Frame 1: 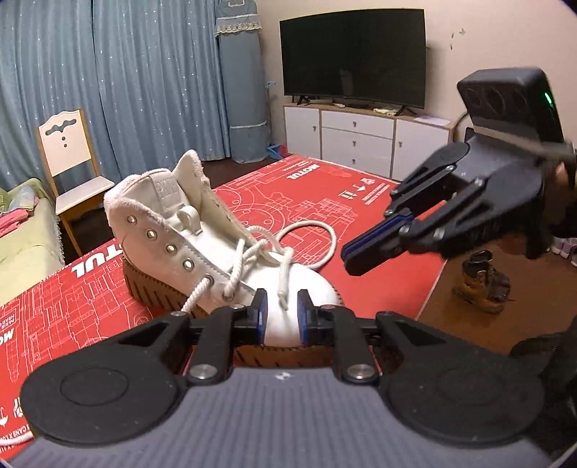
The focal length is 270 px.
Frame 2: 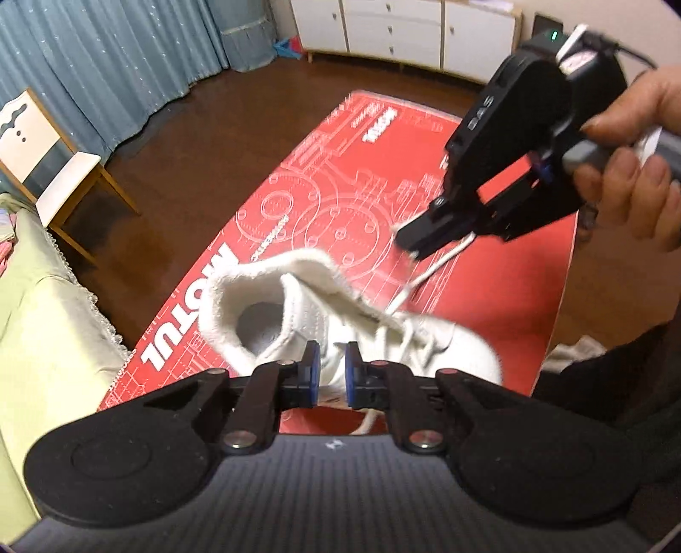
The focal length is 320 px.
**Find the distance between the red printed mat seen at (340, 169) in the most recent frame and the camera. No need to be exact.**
0.4 m

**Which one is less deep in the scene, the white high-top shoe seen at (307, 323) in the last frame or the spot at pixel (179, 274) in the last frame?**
The white high-top shoe seen at (307, 323) in the last frame

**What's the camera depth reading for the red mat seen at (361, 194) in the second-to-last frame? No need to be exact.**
0.4 m

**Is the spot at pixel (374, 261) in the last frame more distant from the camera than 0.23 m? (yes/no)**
Yes

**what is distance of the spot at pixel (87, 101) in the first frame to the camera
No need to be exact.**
1.6 m

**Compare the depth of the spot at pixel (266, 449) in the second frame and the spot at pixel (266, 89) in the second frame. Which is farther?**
The spot at pixel (266, 89) in the second frame

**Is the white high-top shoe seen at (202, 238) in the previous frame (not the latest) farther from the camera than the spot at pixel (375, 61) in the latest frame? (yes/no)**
No

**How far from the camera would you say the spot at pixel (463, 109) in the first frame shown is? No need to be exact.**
1.4 m

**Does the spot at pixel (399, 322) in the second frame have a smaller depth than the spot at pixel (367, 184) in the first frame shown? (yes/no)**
Yes

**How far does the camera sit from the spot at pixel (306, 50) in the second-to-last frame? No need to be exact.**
1.8 m

